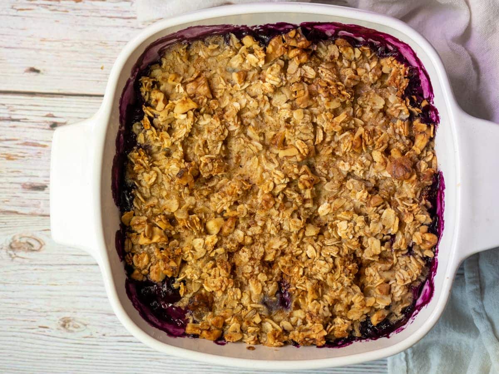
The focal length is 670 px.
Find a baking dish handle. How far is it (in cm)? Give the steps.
Position in the image: (72, 186)
Endpoints: (72, 124), (73, 246)
Apparent size = sqrt((73 - 72)**2 + (246 - 124)**2) = 122 px
Real size ~ 7.5 cm
Distance = focal length * real size / apparent size = 670 * 7.5 / 122 = 41.2 cm
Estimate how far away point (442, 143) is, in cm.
42.2
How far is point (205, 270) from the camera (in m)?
0.429
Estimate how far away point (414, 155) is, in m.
0.426
